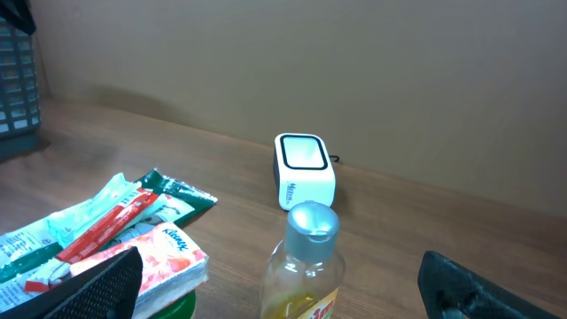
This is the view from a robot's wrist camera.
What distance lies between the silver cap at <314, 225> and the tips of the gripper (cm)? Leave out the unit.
7.5
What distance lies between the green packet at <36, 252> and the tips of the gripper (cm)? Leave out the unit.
34.4
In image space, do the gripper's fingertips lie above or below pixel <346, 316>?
above
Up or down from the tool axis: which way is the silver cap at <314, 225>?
down
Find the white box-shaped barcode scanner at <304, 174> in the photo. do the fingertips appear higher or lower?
lower
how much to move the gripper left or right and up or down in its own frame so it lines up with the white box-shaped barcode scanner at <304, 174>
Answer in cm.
right: 3.4, down: 13.5
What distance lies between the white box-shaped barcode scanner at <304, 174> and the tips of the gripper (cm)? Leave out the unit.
35.2
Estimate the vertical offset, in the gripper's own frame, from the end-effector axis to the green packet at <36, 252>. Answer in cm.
down: 14.8
